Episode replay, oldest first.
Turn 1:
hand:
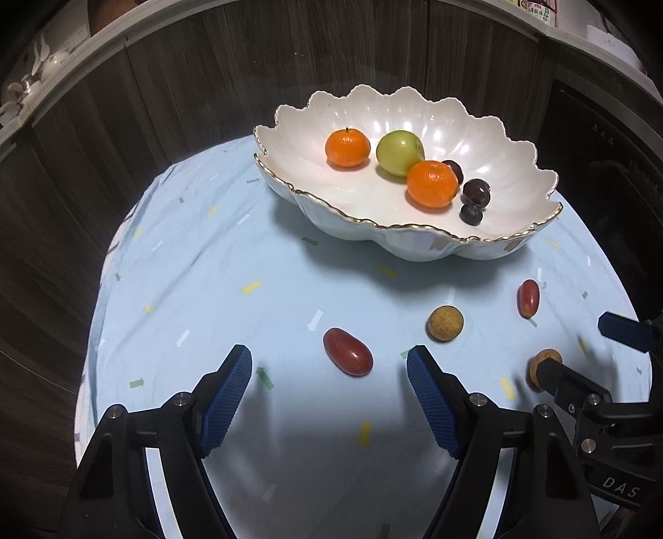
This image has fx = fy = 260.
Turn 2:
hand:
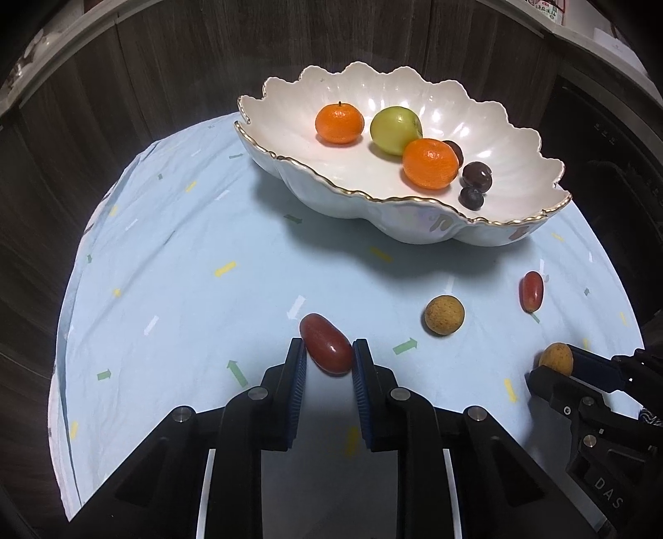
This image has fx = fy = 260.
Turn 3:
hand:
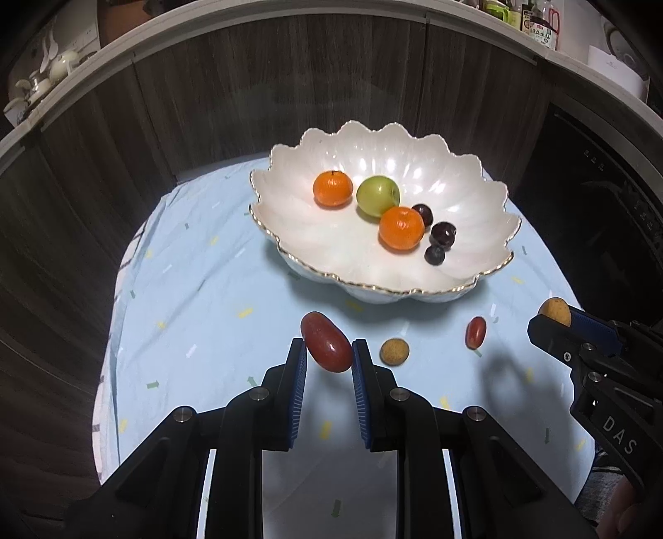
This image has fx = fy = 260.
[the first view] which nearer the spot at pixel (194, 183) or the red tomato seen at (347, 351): the red tomato seen at (347, 351)
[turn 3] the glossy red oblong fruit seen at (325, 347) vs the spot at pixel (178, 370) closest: the glossy red oblong fruit seen at (325, 347)
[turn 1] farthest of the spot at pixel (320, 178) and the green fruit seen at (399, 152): the spot at pixel (320, 178)
